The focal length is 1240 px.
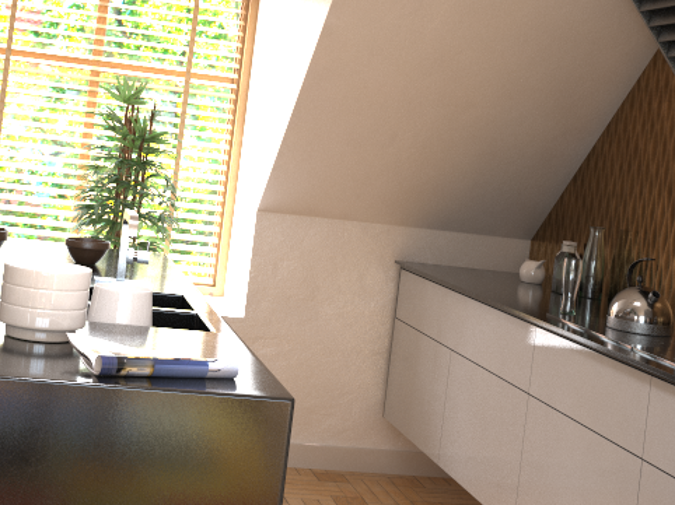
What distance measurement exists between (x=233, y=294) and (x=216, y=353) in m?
3.02

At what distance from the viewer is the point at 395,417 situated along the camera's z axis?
5341 mm

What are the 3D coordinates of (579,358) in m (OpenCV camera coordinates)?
(0.70, 0.30, 3.68)

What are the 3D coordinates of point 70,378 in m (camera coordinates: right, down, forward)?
(-0.48, 0.22, 2.24)

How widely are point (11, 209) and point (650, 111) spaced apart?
2.85m

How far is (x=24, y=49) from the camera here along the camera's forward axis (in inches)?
219

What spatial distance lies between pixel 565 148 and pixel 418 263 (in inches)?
32.7

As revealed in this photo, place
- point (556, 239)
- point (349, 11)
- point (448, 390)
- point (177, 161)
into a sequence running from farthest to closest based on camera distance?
point (177, 161) > point (556, 239) > point (448, 390) > point (349, 11)

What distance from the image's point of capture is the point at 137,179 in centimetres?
519

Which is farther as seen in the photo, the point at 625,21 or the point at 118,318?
the point at 625,21

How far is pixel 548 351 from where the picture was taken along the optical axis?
12.8ft

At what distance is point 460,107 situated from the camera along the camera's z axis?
483cm

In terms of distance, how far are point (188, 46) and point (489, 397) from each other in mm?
2444

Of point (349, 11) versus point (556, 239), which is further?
point (556, 239)

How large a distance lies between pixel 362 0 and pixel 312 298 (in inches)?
61.6

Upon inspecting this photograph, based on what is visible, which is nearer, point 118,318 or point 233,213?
point 118,318

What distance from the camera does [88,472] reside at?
2236 millimetres

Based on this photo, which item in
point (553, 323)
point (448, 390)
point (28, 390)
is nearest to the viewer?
point (28, 390)

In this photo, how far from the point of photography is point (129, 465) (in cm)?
225

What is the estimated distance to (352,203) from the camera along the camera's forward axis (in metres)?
5.32

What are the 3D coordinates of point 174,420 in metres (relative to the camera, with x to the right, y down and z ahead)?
(-0.29, 0.30, 2.26)

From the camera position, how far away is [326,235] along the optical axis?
541 cm

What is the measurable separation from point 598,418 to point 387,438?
213cm
